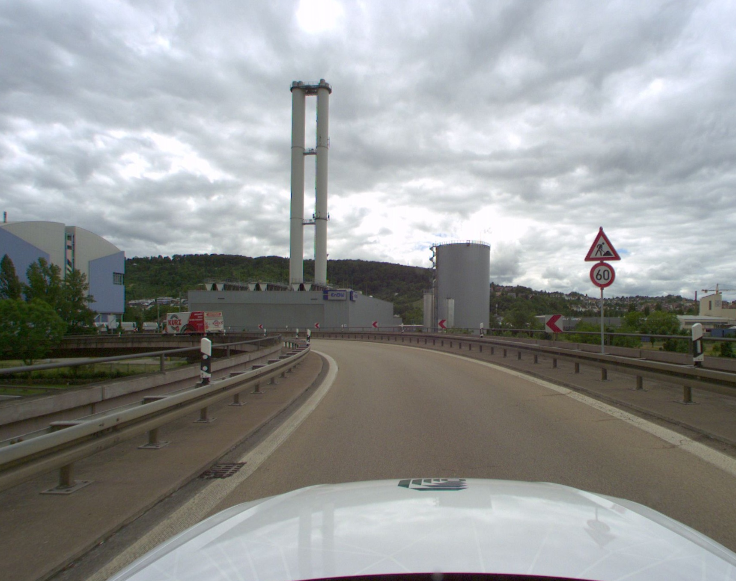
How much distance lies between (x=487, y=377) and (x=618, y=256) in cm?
437

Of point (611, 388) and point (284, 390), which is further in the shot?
point (284, 390)

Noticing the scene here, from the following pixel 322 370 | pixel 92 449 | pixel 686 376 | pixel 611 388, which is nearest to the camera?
pixel 92 449

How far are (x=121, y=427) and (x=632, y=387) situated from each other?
8194 mm

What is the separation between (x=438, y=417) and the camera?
21.5ft

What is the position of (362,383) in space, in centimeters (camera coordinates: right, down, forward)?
(-10, 244, 1098)

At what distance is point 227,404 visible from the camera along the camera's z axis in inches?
318

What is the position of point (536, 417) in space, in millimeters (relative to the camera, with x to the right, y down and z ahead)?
(2620, 1945, 6035)

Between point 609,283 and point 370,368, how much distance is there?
843cm

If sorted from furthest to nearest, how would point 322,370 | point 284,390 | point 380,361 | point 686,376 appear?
point 380,361 → point 322,370 → point 284,390 → point 686,376

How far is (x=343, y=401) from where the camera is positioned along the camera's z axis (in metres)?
8.54

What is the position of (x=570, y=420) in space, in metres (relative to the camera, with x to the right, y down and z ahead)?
(2.94, 1.86, 5.57)

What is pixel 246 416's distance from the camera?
7.17 meters

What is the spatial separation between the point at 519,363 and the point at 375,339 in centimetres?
2200

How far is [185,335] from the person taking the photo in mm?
54282

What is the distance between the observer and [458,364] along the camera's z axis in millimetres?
14106

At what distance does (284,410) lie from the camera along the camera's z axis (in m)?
7.81

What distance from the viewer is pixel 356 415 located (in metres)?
6.97

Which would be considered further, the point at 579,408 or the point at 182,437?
the point at 579,408

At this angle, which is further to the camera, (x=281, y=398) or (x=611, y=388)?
(x=281, y=398)

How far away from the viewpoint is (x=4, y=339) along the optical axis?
165 ft

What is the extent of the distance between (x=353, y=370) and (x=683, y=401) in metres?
9.87

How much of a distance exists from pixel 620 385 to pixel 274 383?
26.5 ft
